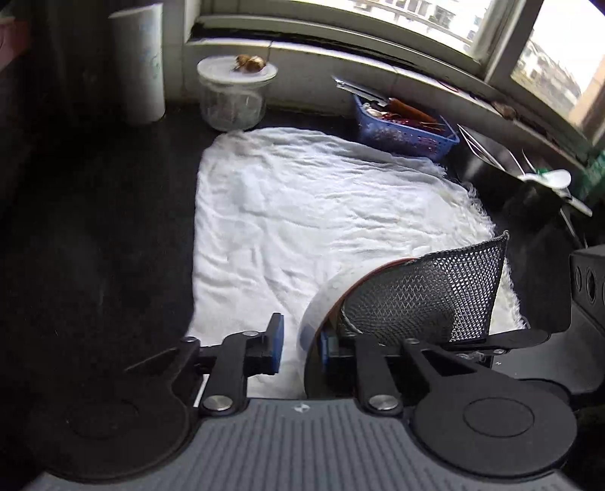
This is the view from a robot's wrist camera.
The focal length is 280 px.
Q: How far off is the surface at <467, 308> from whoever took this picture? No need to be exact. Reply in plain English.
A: From the lens, the surface at <467, 308> is about 6 in away.
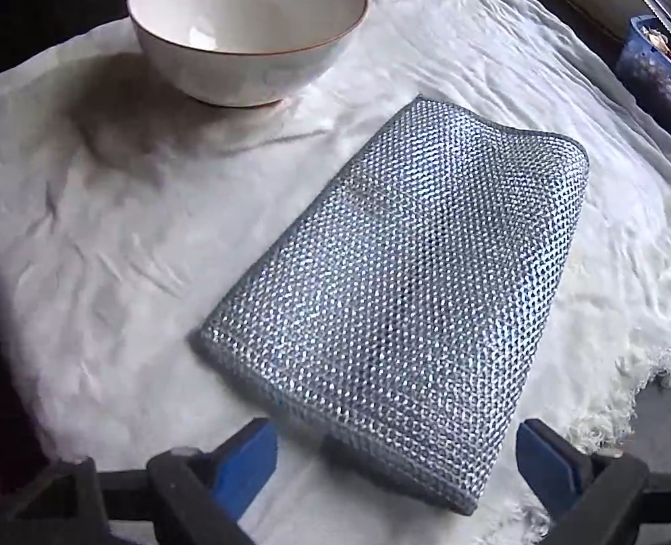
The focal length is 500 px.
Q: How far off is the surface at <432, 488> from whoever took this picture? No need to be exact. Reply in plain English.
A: From the lens, the surface at <432, 488> is about 6 in away.
